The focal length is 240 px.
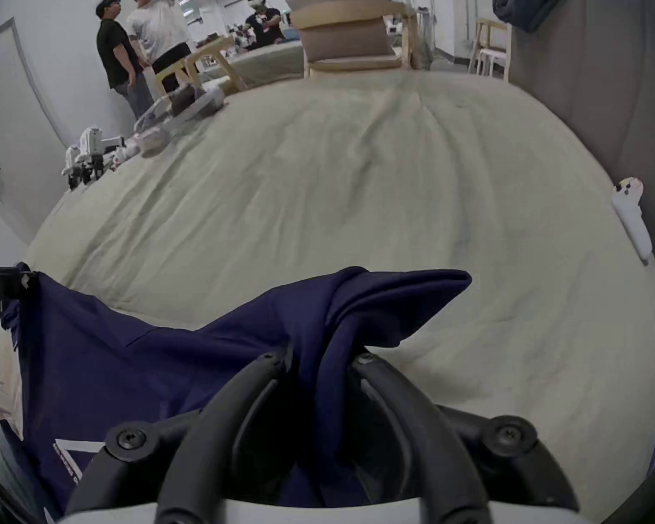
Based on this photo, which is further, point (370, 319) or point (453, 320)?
point (453, 320)

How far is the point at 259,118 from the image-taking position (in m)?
0.415

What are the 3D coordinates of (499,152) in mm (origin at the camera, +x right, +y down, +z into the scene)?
(238, -143, 246)

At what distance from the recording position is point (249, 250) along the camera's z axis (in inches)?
8.72

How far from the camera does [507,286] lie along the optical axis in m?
0.158

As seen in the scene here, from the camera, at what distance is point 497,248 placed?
0.583 feet

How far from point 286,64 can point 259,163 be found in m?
1.595

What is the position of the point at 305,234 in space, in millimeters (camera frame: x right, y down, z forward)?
(-20, -26, 221)

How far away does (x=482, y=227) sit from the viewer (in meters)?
0.192

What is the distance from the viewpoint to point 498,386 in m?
0.124

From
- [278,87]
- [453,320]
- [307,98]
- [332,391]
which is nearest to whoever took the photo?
[332,391]

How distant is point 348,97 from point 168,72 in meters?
1.533

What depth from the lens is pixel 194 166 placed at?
13.65 inches

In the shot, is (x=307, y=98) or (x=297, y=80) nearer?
(x=307, y=98)

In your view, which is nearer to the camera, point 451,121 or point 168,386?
point 168,386

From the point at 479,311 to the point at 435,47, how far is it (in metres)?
4.387

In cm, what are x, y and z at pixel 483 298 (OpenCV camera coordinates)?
(12.1, 3.1, 15.9)

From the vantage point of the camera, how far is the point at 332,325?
0.320 feet

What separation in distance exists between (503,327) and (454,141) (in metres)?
0.250

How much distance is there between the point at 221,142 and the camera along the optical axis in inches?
14.93

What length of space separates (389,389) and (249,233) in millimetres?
205

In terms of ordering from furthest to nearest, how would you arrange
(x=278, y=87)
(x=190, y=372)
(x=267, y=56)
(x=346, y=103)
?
(x=267, y=56) > (x=278, y=87) > (x=346, y=103) > (x=190, y=372)

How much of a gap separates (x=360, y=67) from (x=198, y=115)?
0.742 metres
